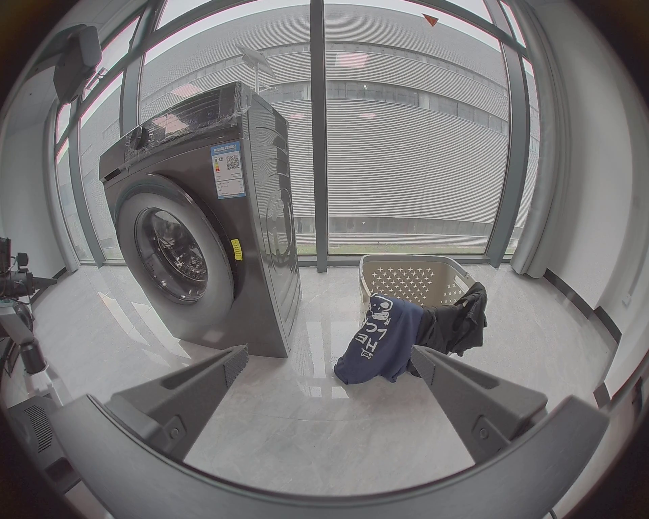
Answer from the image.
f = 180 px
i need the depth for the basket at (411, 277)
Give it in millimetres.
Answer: 655 mm
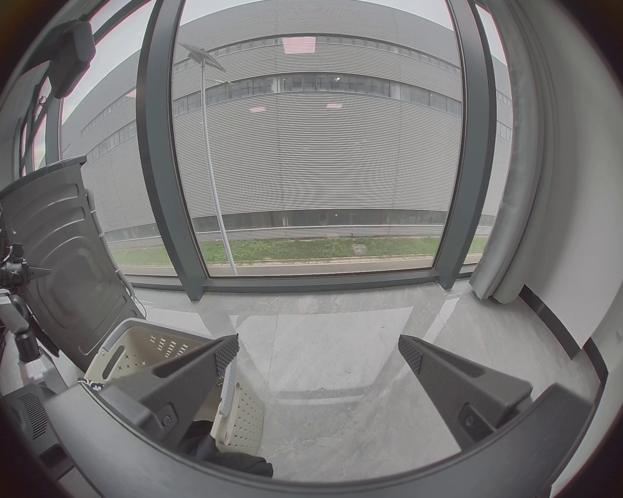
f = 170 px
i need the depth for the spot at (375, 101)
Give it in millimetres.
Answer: 566 mm
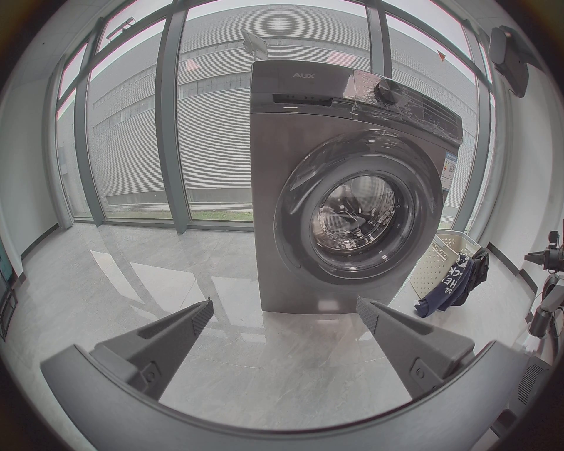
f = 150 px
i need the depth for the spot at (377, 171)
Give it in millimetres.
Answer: 310 mm
